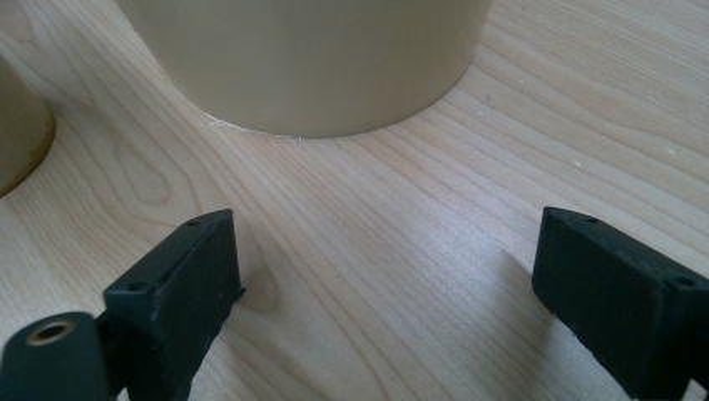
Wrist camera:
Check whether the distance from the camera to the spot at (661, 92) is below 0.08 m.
Nope.
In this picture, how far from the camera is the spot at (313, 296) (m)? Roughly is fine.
About 0.10 m.
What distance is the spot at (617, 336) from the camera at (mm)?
About 63 mm.
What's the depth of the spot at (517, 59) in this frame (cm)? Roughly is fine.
About 14 cm.
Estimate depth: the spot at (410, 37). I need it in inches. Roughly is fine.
About 4 in.
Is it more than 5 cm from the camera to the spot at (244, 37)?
Yep.
